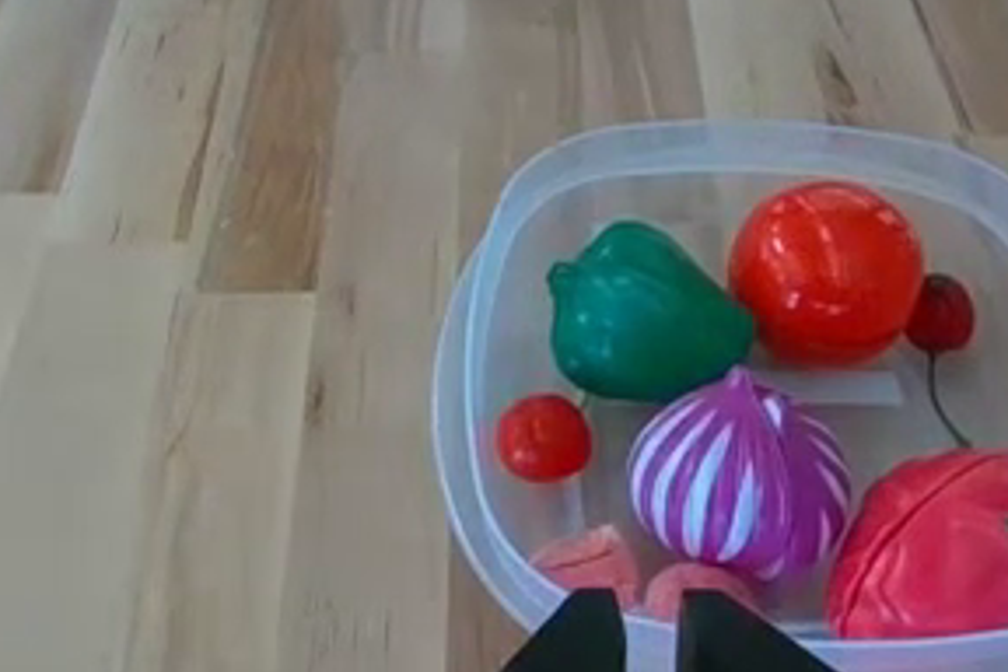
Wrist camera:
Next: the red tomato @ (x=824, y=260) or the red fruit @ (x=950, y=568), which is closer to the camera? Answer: The red fruit.
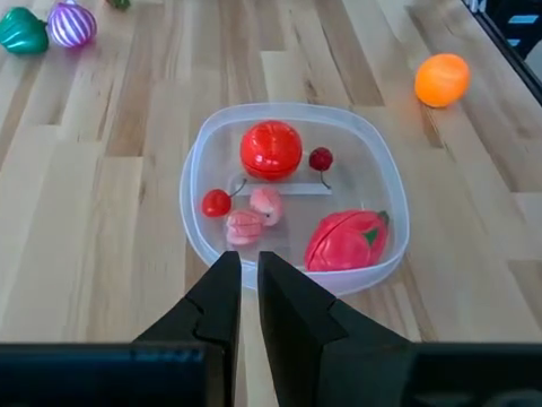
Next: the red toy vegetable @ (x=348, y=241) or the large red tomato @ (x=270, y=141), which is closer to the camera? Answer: The red toy vegetable.
